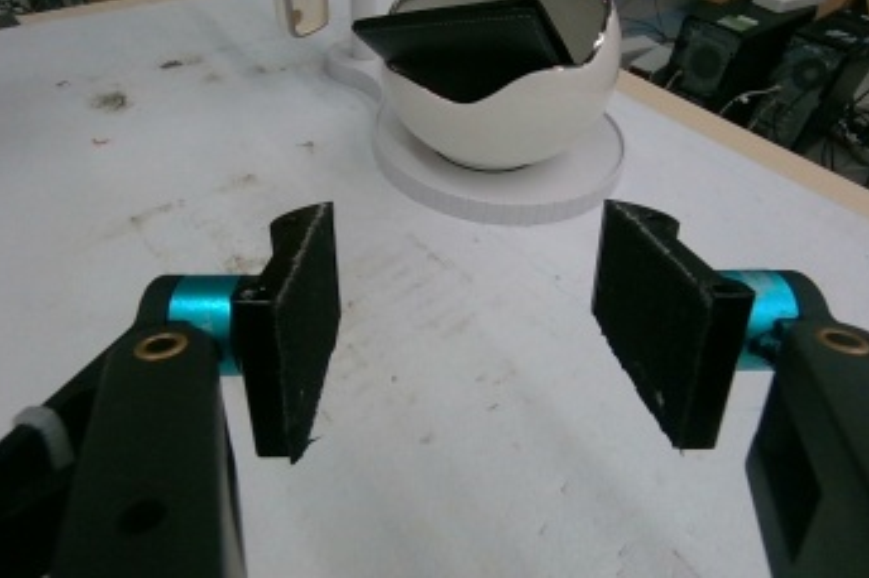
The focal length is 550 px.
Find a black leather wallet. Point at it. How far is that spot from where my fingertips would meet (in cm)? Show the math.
Where the fingertips would meet: at (467, 306), depth: about 11.2 cm
Black leather wallet: at (463, 49), depth: about 26.7 cm
Forward = object depth - fingertip depth = 26.7 - 11.2 = 15.5 cm
Right of the fingertips: about 1.0 cm
Down from the fingertips: about -11.6 cm
Straight-line distance = sqrt(forward^2 + right^2 + down^2) = sqrt(15.5^2 + 1.0^2 + (-11.6)^2) = 19.4 cm
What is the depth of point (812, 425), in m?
0.06
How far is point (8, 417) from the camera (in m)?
0.22
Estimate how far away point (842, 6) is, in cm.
152.7
